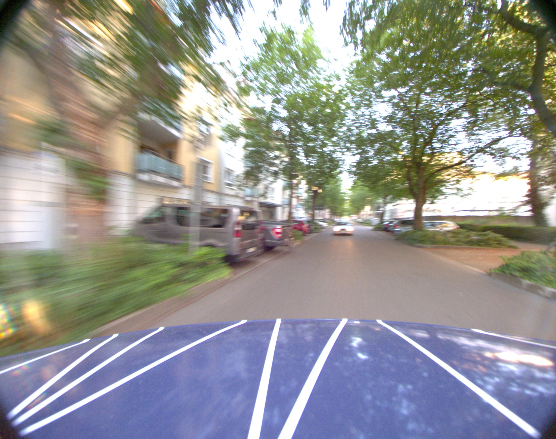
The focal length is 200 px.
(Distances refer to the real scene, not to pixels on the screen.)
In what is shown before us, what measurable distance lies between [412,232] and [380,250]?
20.6 feet

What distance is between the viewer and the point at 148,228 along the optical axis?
640cm

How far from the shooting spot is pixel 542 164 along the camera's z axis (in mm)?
6932

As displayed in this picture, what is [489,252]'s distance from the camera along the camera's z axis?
961 centimetres

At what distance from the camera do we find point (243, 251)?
5699mm

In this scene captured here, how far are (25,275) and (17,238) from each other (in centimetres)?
488

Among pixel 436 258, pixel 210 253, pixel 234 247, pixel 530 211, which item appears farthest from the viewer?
pixel 530 211

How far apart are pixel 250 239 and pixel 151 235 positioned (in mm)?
3210

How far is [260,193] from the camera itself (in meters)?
22.6

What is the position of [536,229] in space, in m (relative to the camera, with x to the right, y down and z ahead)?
(15.71, 0.48, 11.93)

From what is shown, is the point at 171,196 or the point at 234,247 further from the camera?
the point at 171,196

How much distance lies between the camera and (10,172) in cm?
580

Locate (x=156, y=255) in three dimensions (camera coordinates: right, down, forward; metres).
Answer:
(-3.39, 0.93, 5.38)

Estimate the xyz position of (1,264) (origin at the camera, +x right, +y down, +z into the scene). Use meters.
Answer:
(-5.10, 0.79, 3.59)

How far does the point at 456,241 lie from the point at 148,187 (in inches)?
687

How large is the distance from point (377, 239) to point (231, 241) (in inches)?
583

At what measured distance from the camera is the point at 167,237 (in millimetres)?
6148

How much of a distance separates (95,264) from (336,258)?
297 inches

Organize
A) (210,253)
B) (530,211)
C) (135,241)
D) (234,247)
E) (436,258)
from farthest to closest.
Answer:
(530,211) > (436,258) > (210,253) > (234,247) > (135,241)

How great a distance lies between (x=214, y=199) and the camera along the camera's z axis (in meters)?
14.9

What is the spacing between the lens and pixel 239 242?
18.4ft

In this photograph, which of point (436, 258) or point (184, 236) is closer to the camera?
point (184, 236)

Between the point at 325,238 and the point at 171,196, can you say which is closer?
the point at 171,196
